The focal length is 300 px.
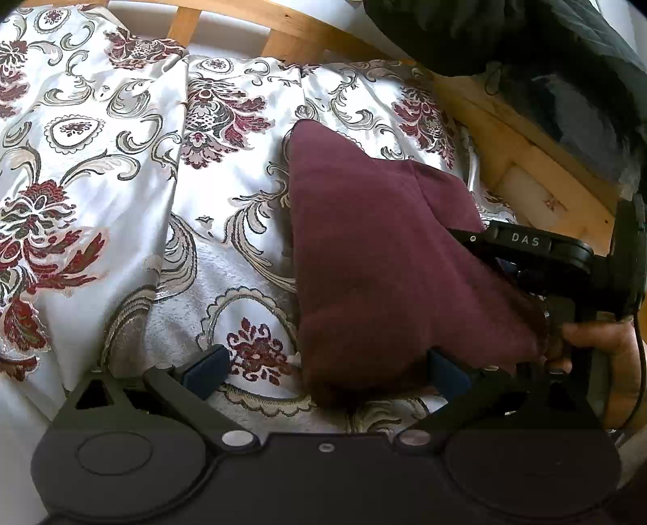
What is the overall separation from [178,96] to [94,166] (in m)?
0.133

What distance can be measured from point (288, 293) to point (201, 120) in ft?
0.726

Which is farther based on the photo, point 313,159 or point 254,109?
point 254,109

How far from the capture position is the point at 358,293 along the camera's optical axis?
154mm

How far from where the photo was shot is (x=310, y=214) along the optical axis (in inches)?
7.36

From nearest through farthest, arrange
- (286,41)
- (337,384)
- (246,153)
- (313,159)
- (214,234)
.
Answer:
(337,384)
(214,234)
(313,159)
(246,153)
(286,41)

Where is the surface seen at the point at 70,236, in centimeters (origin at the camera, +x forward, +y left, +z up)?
(13.4, 15.9, 2.6)

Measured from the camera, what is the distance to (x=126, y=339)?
105 mm

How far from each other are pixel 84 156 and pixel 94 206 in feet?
0.223

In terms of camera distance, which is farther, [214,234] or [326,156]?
[326,156]

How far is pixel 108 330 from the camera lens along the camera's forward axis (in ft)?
0.322

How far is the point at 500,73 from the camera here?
0.374 metres

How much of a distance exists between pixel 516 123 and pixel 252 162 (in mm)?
476

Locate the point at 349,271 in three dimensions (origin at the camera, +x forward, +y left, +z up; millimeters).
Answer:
(160, -11, 4)

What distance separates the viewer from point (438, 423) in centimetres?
6.5

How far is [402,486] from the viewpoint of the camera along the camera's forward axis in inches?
1.77

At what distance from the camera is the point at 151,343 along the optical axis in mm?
128
